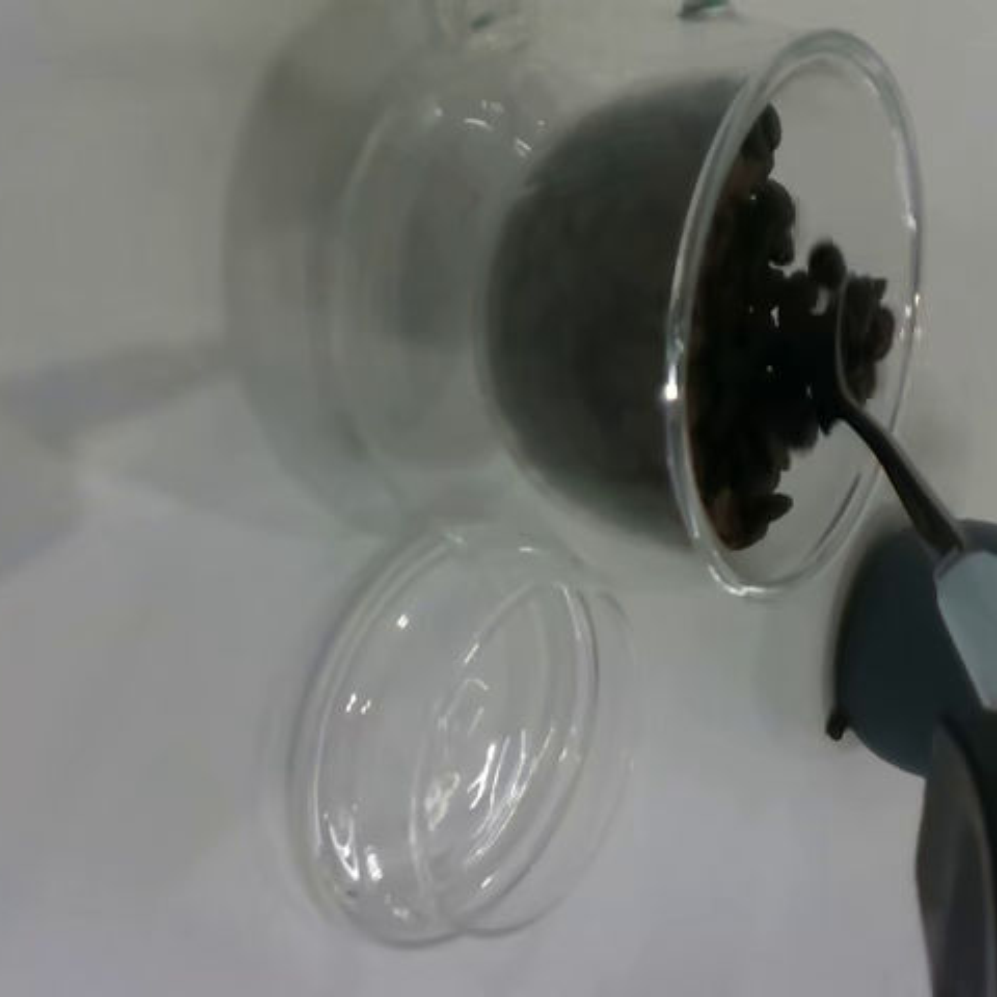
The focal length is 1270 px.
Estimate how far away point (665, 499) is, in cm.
19.7
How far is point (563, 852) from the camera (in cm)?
32.8
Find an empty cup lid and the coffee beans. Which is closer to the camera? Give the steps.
Empty cup lid: pixel (460, 732), depth ≈ 28.4 cm
Coffee beans: pixel (755, 397), depth ≈ 20.5 cm
Depths: 20.5 < 28.4
Closer: coffee beans
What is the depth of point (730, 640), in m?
0.387
